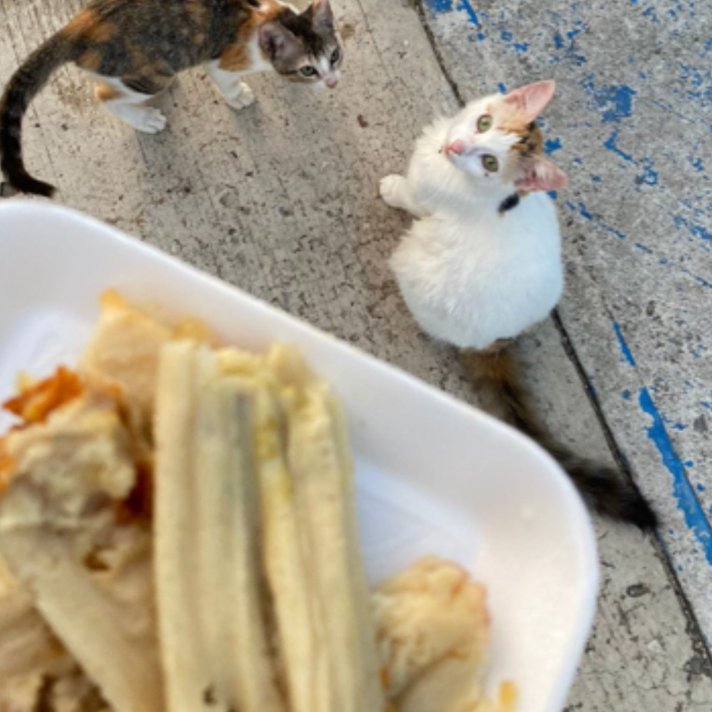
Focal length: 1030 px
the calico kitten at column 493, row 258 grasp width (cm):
12
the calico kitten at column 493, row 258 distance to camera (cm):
76
